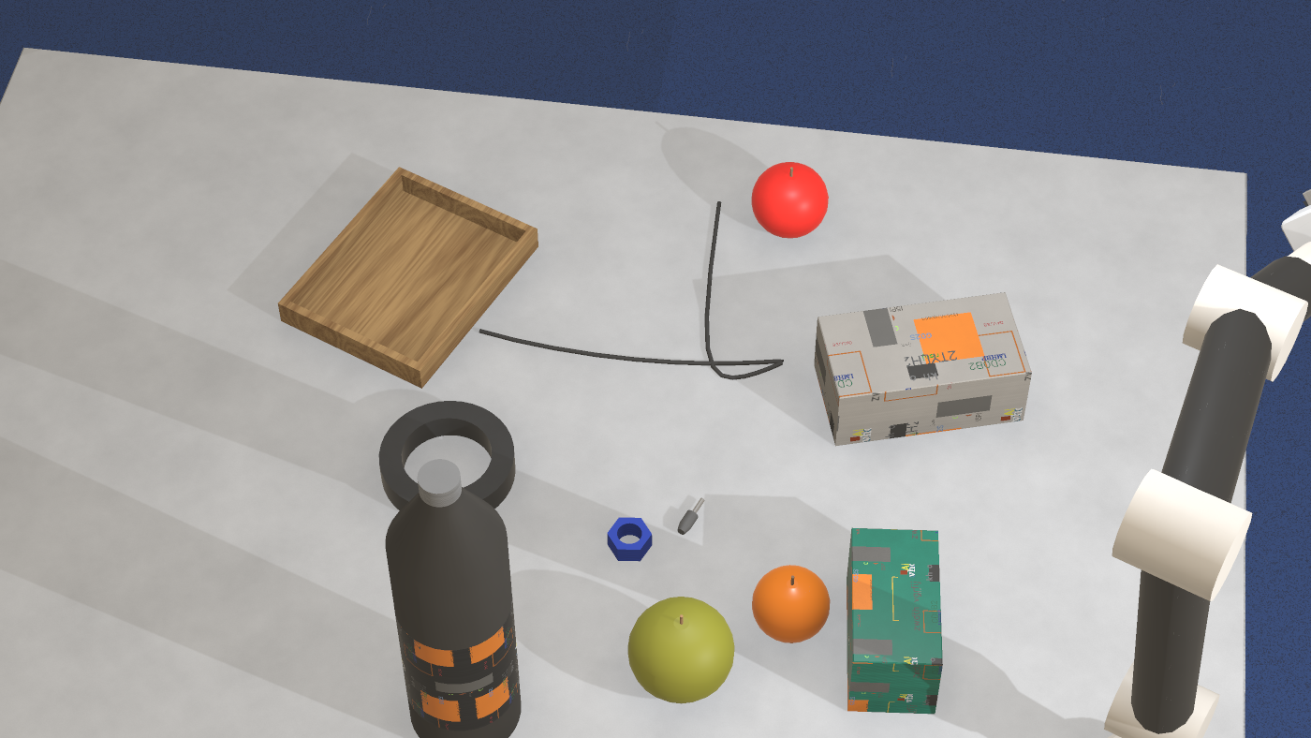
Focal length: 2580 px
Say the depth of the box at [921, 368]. That's 217 cm.
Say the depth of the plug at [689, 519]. That's 214 cm.
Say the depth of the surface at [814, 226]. That's 232 cm.
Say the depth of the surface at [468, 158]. That's 241 cm.
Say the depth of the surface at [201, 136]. That's 243 cm.
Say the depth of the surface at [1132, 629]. That's 208 cm.
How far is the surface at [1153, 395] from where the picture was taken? Around 223 cm.
